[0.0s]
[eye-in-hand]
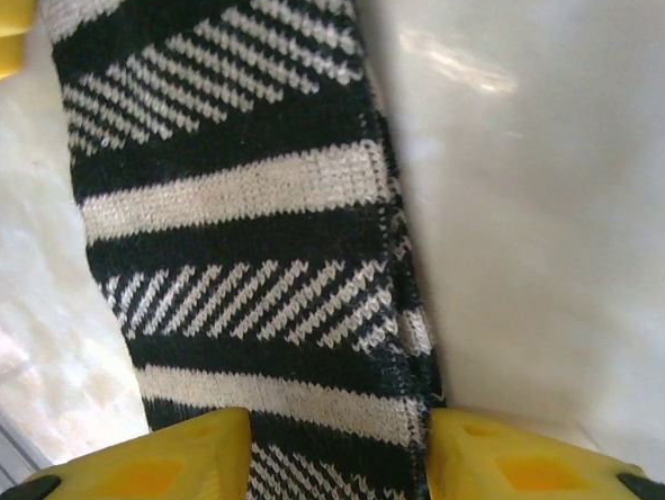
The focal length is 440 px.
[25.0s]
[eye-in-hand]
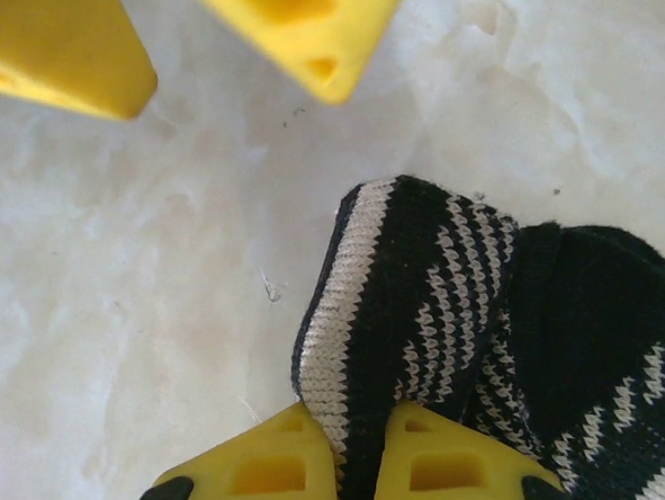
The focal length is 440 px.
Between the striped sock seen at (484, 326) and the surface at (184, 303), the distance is 0.08 m.
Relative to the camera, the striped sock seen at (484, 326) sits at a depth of 0.09 m.
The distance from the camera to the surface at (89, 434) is 0.12 m.
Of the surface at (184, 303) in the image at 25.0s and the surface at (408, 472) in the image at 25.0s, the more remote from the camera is the surface at (184, 303) in the image at 25.0s.
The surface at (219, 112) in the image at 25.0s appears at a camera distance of 0.14 m.
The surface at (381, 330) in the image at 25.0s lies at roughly 0.08 m from the camera.
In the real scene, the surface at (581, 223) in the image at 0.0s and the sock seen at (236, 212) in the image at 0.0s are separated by 0.06 m, point to point.
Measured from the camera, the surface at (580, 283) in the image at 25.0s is 0.10 m away.
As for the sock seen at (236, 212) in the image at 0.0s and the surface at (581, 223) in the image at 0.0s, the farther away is the sock seen at (236, 212) in the image at 0.0s.
